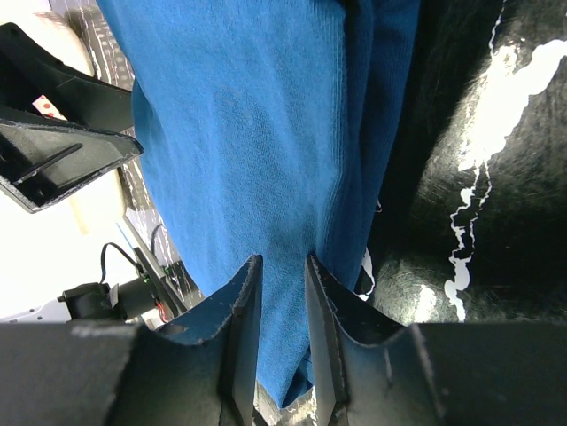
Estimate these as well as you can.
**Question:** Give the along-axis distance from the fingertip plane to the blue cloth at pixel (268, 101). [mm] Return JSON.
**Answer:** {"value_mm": 30}

